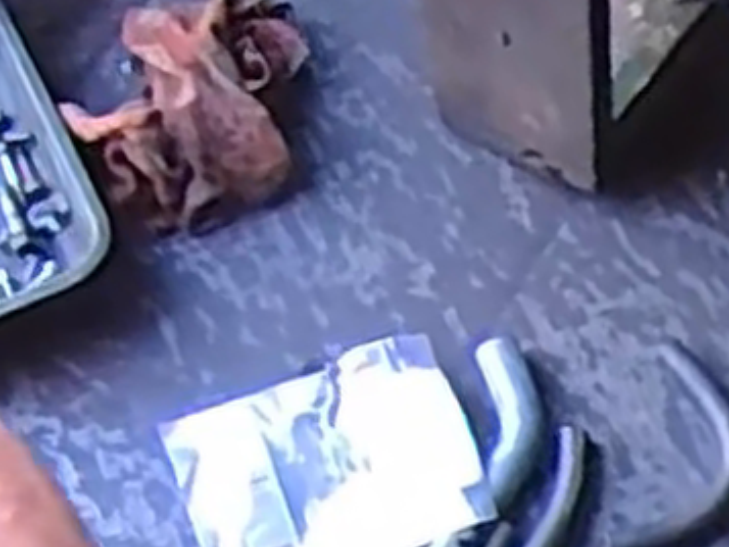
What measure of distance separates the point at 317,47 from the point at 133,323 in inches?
8.38

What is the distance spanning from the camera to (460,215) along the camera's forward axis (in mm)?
902

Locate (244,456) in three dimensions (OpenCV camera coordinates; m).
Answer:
(-0.063, 0.095, 0.811)

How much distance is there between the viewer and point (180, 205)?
2.898 feet

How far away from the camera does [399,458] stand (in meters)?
0.800

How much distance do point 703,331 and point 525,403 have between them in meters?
0.111

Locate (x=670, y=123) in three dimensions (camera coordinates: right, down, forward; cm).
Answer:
(17.5, -8.6, 89.8)

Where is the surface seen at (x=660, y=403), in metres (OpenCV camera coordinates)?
(0.157, 0.069, 0.832)

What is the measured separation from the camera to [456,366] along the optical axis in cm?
85.2

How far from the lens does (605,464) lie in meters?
0.816

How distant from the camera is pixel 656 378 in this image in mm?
838

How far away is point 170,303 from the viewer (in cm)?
87.7

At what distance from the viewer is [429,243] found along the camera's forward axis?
35.08 inches

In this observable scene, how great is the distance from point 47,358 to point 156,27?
0.691 feet

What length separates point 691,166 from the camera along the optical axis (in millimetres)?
900

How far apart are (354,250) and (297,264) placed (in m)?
0.034

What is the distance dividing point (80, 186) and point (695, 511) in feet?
1.256

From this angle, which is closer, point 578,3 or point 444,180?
point 578,3

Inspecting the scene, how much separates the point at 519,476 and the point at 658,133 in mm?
225

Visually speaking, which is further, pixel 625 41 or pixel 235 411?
pixel 625 41

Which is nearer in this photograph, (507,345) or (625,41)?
(507,345)
